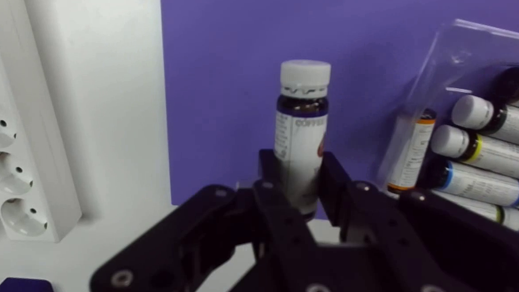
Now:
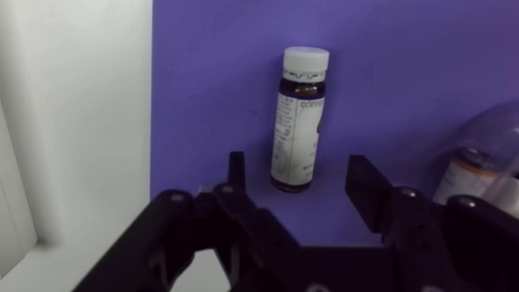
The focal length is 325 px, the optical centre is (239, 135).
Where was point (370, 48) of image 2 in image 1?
[324, 36]
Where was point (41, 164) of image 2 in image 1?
[83, 150]
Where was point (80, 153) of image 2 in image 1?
[113, 138]
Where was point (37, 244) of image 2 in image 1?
[82, 218]
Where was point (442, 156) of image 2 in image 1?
[391, 114]
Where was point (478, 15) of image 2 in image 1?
[398, 4]
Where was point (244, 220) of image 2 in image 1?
on the gripper
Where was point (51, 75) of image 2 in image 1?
[89, 78]
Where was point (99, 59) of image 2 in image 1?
[125, 63]
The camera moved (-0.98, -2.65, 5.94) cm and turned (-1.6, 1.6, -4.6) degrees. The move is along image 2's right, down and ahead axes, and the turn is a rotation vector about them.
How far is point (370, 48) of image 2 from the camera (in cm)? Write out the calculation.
In image 1: (324, 36)
Lens distortion: small
With the camera's turn undone = (324, 36) rotated by (1.6, -1.6, 4.6) degrees = (323, 34)
Parallax in x = 323 - 370 = -47 px
Pixels from centre = 323 - 239 = 84 px
Depth = (focal length * move right - pixels from centre * move ahead) / parallax = (325 * (-0.98) - 84 * 5.94) / (-47) = (-318.5 - 498.96) / (-47) = -817.46 / (-47) = 17.4 cm
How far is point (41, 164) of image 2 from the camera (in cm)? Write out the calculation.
In image 1: (83, 150)
Lens distortion: small
With the camera's turn undone = (83, 150) rotated by (1.6, -1.6, 4.6) degrees = (71, 128)
Parallax in y = 128 - 164 = -36 px
Pixels from centre = 128 - 135 = -7 px
Depth = (focal length * move down - pixels from centre * move ahead) / parallax = (325 * (-2.65) - (-7) * 5.94) / (-36) = (-861.25 - (-41.58)) / (-36) = -819.67 / (-36) = 22.8 cm
